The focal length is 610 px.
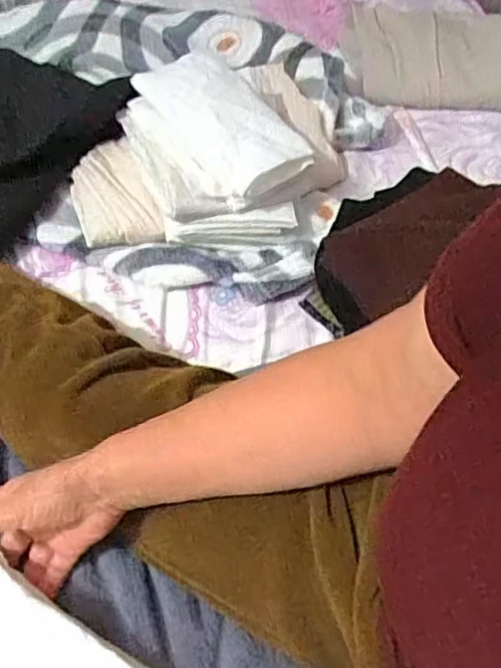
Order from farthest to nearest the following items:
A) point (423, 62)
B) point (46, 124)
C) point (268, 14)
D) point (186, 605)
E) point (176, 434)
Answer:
1. point (268, 14)
2. point (423, 62)
3. point (46, 124)
4. point (186, 605)
5. point (176, 434)

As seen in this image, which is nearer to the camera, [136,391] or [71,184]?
[136,391]

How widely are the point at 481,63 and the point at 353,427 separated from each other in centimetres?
69.5

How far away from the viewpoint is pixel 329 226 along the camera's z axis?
679 millimetres

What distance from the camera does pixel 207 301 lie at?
64.5 cm

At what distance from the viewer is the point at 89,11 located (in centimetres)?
79.2

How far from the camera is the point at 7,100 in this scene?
26.47 inches

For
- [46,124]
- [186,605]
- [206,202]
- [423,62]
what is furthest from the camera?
[423,62]

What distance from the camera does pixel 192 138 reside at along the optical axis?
2.047 ft

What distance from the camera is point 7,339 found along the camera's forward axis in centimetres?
50.5

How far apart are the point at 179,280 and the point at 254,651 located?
0.355m

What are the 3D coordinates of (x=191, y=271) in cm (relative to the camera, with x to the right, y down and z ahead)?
(-6.3, -6.7, 64.1)

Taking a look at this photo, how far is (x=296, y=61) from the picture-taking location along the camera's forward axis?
0.788 metres

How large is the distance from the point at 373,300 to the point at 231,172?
18.9 centimetres

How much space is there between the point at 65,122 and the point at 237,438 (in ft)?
1.493

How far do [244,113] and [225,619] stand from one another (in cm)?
47.4

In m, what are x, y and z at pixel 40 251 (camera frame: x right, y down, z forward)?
(-0.235, -0.092, 0.658)

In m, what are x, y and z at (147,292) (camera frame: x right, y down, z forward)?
(-0.110, -0.045, 0.640)

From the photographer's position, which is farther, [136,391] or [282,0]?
[282,0]

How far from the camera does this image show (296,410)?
0.399 metres

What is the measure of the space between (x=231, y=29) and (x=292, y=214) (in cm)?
35.0

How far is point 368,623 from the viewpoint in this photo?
16.05 inches

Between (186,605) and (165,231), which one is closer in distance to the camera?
(186,605)
